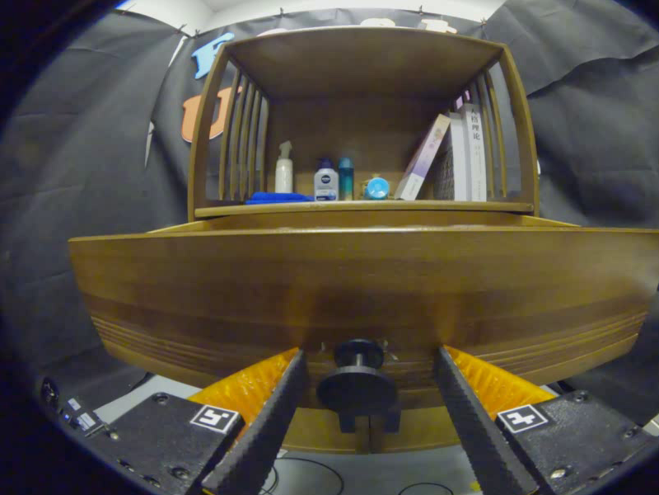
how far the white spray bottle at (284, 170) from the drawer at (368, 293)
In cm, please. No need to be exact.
62
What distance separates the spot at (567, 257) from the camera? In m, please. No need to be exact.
0.11
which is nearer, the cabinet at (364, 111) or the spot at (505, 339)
spot at (505, 339)
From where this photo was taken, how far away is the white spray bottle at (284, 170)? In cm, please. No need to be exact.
67
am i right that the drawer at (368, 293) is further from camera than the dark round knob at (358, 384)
yes
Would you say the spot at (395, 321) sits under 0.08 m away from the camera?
no
